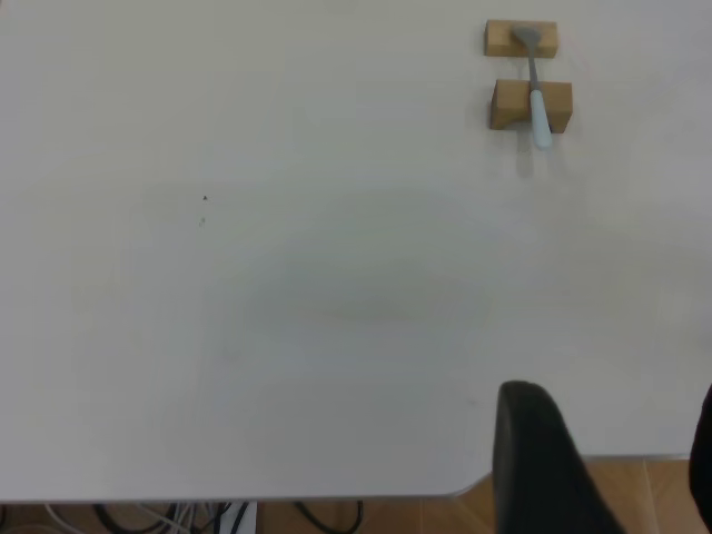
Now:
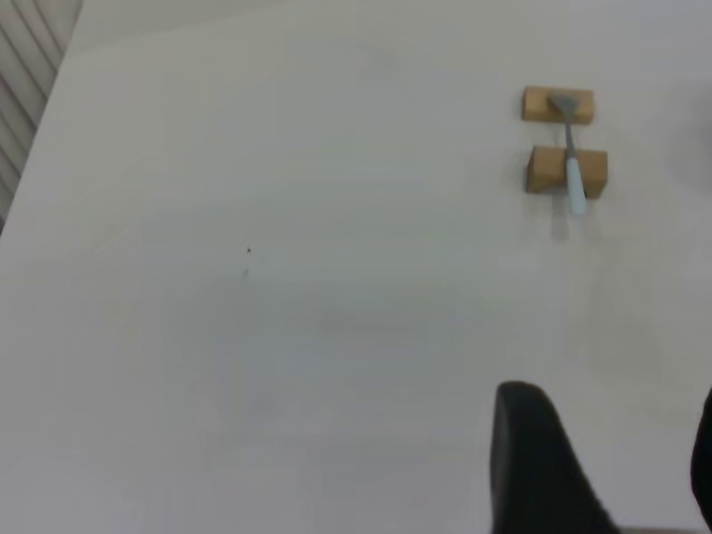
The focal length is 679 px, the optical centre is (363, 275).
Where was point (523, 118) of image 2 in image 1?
[485, 53]
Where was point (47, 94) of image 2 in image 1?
out of view
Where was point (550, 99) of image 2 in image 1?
[512, 32]
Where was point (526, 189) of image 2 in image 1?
[490, 126]
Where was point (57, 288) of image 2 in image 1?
[5, 246]
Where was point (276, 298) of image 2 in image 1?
[237, 247]
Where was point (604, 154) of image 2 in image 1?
[568, 85]
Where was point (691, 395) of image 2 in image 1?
[660, 324]
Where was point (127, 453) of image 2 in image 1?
[89, 410]
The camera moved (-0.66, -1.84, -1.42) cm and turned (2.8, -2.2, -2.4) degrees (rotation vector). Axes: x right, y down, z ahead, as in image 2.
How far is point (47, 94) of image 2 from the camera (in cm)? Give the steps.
In image 1: out of view, so can't triangulate
Depth by eye ≈ 72.8 cm
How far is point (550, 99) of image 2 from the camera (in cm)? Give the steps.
In image 1: (512, 32)
Lens distortion: small
Corrected for the turn = (512, 32) rotated by (-2.8, 2.2, 2.4) degrees = (546, 74)
Parallax in y = 74 − 99 = -25 px
Pixels from centre = 74 − 275 = -201 px
Depth = (focal length × move down − pixels from centre × move ahead) / parallax = (679 × (-1.84) − (-201) × (-1.42)) / (-25) = (-1249.36 − 285.42) / (-25) = -1534.78 / (-25) = 61.4 cm
